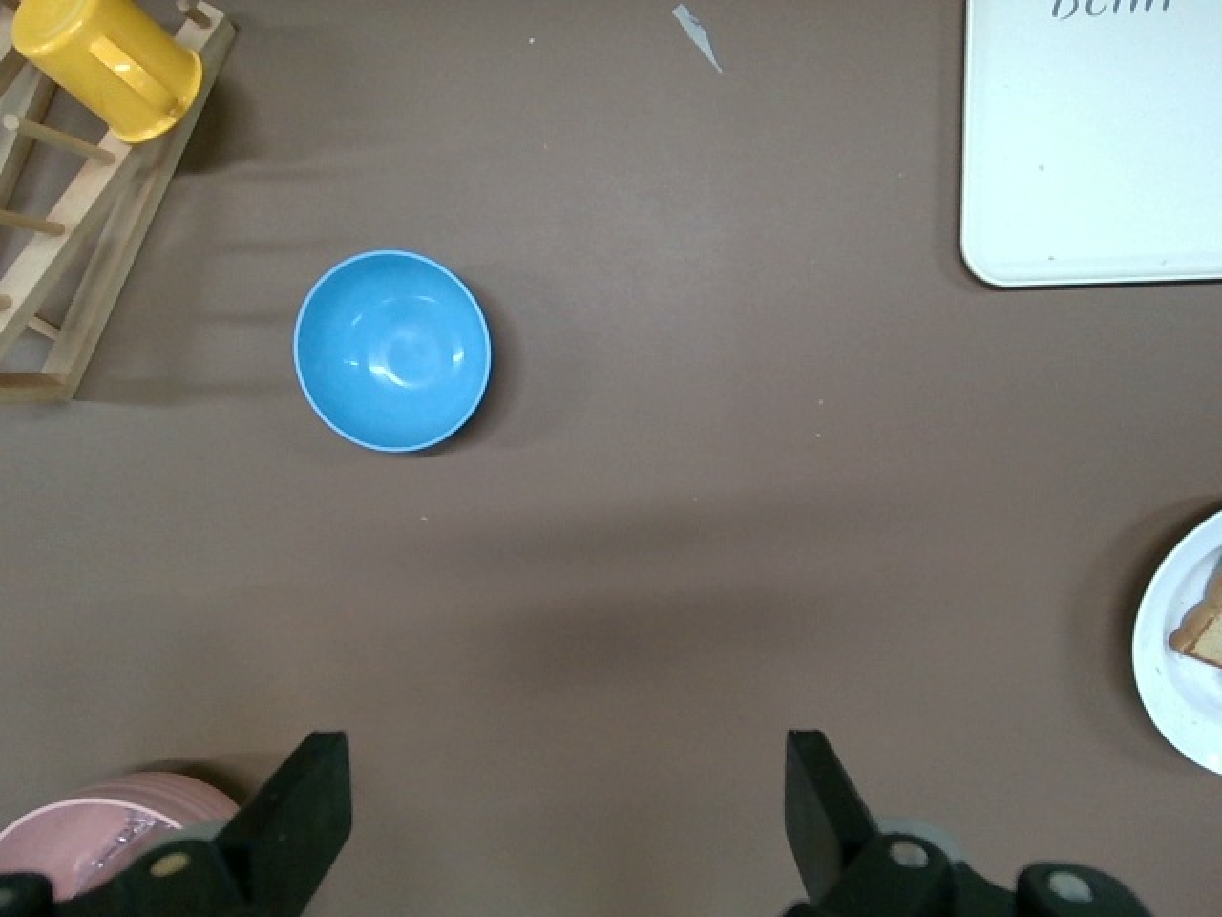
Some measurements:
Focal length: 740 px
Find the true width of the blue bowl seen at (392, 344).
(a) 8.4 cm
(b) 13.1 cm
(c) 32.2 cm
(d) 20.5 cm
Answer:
(b) 13.1 cm
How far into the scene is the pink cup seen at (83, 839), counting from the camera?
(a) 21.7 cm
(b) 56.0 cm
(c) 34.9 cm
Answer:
(b) 56.0 cm
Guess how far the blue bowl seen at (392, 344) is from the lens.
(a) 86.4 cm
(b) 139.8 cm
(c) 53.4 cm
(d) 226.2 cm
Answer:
(c) 53.4 cm
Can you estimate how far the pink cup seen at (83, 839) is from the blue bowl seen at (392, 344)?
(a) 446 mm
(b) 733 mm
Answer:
(a) 446 mm
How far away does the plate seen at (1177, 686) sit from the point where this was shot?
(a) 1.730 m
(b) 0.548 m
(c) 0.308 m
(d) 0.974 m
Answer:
(b) 0.548 m
